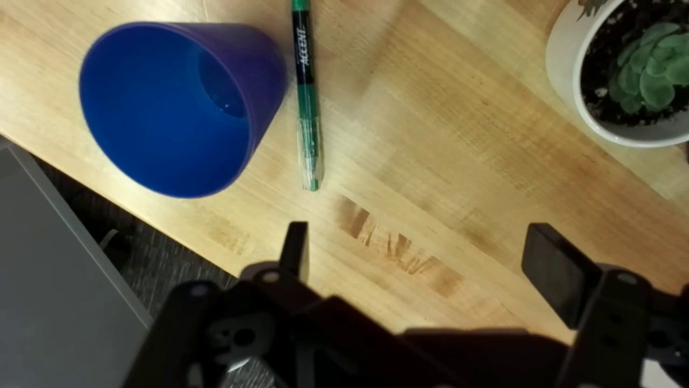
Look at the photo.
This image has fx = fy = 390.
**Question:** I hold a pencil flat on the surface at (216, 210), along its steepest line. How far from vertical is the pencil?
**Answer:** 90 degrees

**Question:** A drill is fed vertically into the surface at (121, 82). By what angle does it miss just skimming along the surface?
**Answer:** 6 degrees

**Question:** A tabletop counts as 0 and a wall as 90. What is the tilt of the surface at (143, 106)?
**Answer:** 87 degrees

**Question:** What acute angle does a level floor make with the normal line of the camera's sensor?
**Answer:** 60 degrees

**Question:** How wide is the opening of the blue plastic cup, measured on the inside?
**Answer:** 7.6 centimetres

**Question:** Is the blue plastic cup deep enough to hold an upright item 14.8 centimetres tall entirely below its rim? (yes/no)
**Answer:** no

